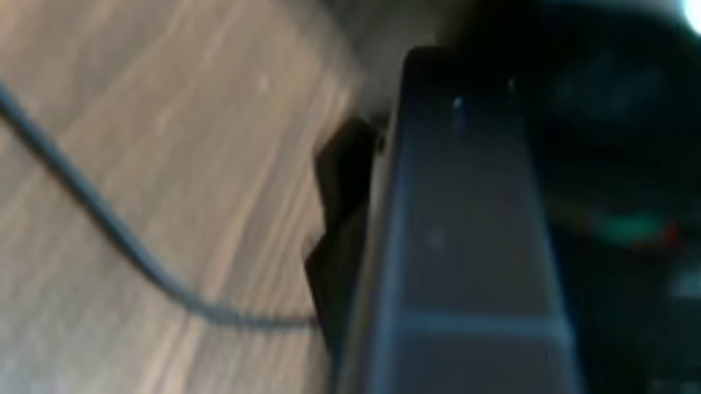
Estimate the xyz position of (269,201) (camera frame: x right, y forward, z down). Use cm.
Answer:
(-3.3, 37.3, 0.2)

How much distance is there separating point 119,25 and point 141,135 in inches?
1.49

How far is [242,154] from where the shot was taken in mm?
362

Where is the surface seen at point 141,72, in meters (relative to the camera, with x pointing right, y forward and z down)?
(-0.073, 0.319, -0.043)

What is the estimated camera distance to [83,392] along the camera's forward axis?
291 millimetres

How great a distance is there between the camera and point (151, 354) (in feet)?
1.04

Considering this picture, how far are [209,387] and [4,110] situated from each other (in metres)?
0.13

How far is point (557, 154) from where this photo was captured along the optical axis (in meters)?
0.10

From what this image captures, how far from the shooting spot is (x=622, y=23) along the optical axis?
65 mm

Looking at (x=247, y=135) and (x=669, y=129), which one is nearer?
(x=669, y=129)

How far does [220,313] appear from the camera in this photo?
1.126ft

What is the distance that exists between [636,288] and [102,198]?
8.83 inches

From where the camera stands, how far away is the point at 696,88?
69 mm

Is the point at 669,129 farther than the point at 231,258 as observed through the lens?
No

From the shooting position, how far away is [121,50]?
12.31 inches

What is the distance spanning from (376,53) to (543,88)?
0.68 inches

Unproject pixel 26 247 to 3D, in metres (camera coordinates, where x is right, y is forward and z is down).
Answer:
(-0.100, 0.276, 0.016)

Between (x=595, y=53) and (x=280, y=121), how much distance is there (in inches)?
12.44

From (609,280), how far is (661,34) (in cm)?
5.4

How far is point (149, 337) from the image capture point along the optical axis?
31.5 centimetres
